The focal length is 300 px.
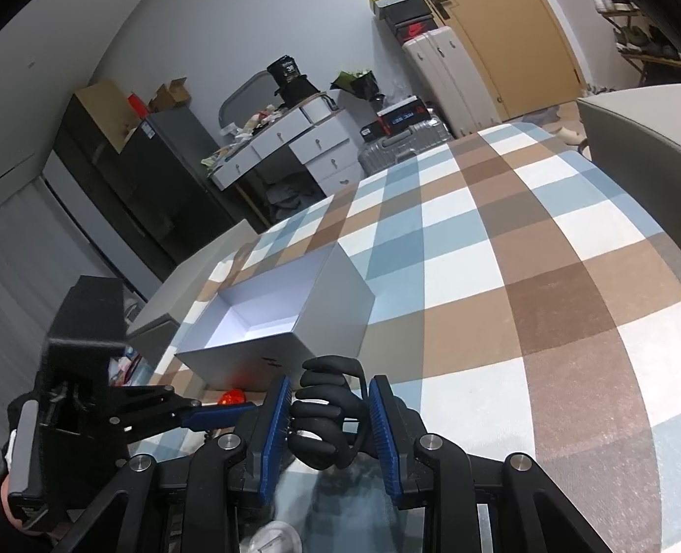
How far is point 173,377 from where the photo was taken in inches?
15.70

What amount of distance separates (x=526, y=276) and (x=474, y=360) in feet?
0.250

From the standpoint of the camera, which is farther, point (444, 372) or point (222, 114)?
point (222, 114)

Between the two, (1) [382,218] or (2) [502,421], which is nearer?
(2) [502,421]

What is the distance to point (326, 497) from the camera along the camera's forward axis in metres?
0.143

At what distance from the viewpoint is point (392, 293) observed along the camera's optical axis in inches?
10.38

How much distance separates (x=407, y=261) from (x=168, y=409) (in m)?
0.240

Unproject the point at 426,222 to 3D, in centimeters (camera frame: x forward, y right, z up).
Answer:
(32.7, 9.5, 6.1)

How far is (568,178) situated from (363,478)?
0.325 metres

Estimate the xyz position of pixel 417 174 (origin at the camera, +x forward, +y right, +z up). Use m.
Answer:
(0.461, 0.123, 0.166)

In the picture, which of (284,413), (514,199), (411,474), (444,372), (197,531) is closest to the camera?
(197,531)

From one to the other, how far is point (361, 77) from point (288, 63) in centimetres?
43.5

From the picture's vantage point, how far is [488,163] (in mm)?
354

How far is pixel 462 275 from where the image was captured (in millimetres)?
229

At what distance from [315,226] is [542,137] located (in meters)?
0.407

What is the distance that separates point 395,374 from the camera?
7.59 inches

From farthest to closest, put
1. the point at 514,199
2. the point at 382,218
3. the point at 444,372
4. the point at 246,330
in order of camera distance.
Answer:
the point at 382,218 → the point at 246,330 → the point at 514,199 → the point at 444,372

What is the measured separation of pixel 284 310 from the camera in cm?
32.3

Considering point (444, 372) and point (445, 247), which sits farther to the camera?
point (445, 247)

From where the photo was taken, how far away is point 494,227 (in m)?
0.251

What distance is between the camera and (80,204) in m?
2.216

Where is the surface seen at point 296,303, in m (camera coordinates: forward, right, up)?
(0.309, -0.045, -0.028)

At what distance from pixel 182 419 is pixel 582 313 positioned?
263mm
